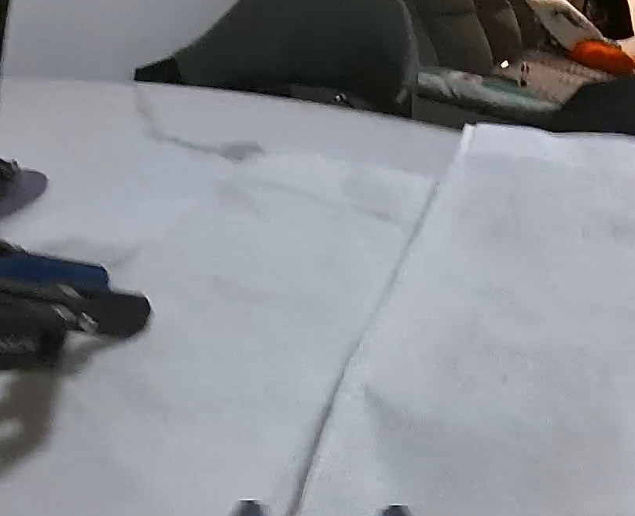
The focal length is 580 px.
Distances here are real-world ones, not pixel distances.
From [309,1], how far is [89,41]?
1.407 feet

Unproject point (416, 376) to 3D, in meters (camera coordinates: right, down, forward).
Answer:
(0.036, 0.042, 0.205)

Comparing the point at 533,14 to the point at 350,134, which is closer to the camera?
the point at 350,134

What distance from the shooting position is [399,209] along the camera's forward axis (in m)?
0.35

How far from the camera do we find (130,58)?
3.515 ft

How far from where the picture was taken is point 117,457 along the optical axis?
18.4 centimetres

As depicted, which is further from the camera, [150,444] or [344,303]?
[344,303]

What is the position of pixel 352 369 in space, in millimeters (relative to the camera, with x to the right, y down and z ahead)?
(13, 41, 214)

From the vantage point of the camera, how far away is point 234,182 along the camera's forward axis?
372 mm

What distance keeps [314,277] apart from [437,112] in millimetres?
960

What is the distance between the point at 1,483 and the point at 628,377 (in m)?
0.22

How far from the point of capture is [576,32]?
293.5 cm

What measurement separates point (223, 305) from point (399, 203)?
0.14 metres

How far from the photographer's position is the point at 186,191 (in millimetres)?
361

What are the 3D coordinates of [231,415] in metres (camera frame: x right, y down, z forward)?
(-0.031, 0.056, 0.203)

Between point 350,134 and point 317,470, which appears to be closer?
point 317,470

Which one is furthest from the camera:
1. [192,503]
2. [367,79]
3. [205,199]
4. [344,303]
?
[367,79]

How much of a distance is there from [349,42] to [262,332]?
0.98m

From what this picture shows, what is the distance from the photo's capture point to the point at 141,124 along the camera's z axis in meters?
0.47

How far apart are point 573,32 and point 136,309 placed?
3371mm

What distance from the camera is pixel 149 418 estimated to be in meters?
0.20

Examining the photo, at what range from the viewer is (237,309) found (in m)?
0.26

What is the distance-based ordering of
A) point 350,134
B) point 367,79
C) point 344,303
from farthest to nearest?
point 367,79 → point 350,134 → point 344,303
